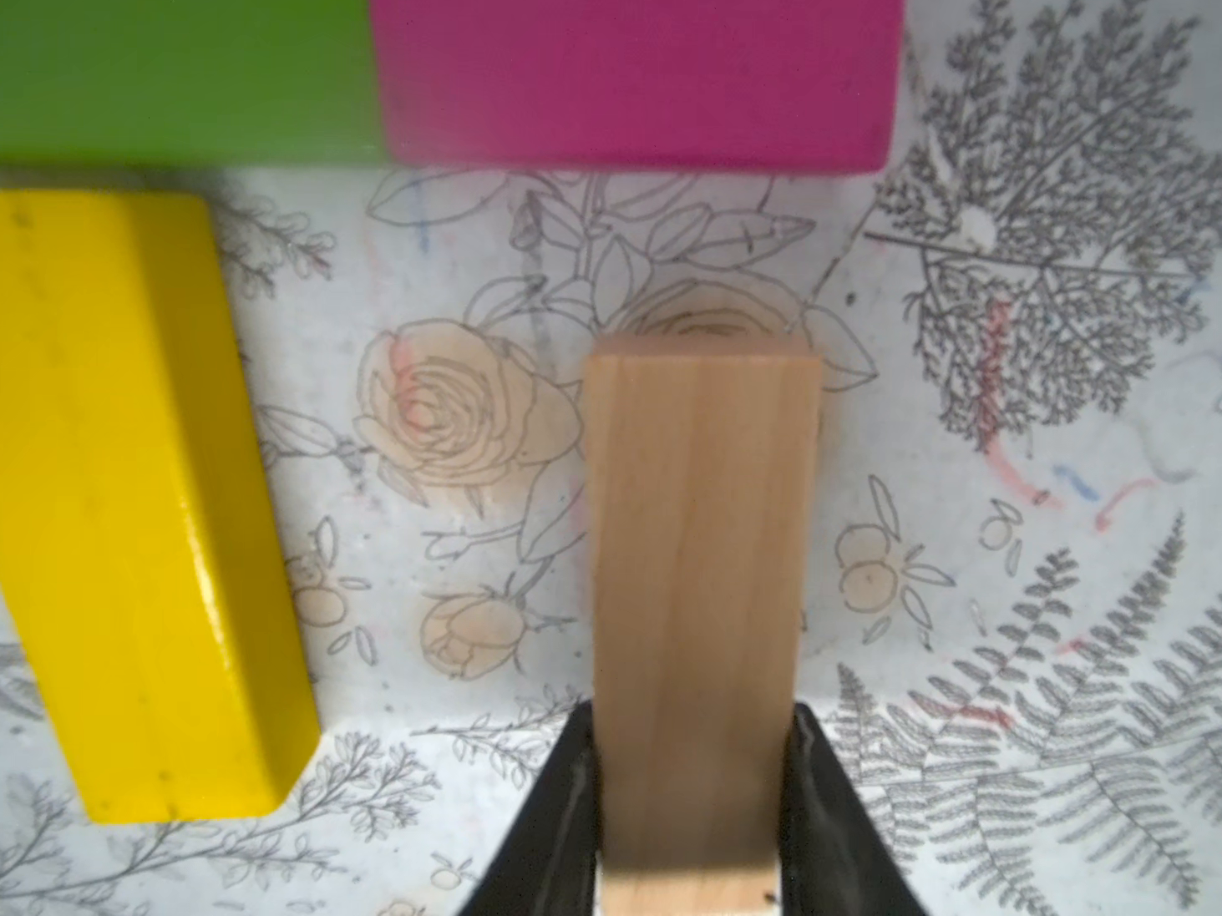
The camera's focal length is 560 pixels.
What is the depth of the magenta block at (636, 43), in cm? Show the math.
Real size: about 5.9 cm
Edge pixels: (375, 43), (900, 43)
Apparent size = 900 - 375 = 525 px
Depth = focal length * real size / apparent size = 560 * 5.9 / 525 = 6.3 cm
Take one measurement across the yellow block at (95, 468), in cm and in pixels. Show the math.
Real size: about 9.0 cm
Edge pixels: (36, 192), (171, 819)
Apparent size = sqrt((171 - 36)^2 + (819 - 192)^2) = 641 px
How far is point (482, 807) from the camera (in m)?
0.113
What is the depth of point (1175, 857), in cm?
13.0
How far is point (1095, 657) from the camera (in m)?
0.112
